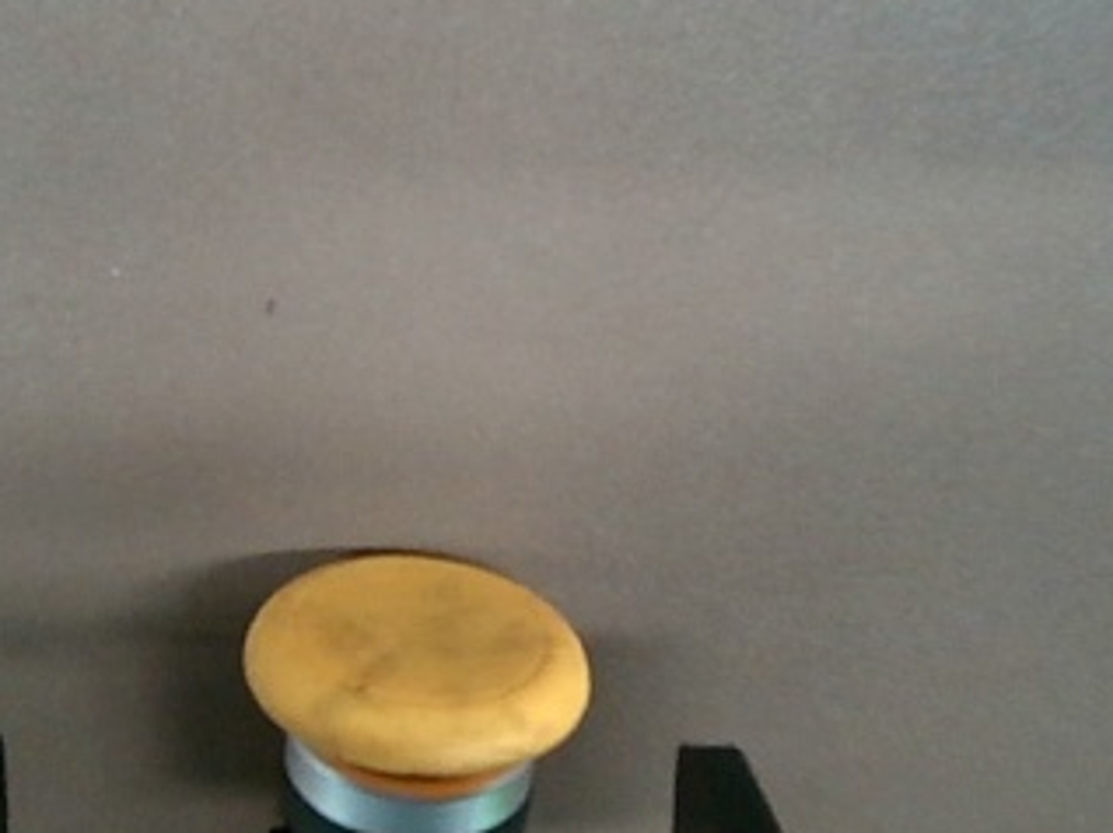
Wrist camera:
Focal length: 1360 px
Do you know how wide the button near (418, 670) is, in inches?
It measures about 1.5 in.
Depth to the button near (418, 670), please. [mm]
147 mm or so.
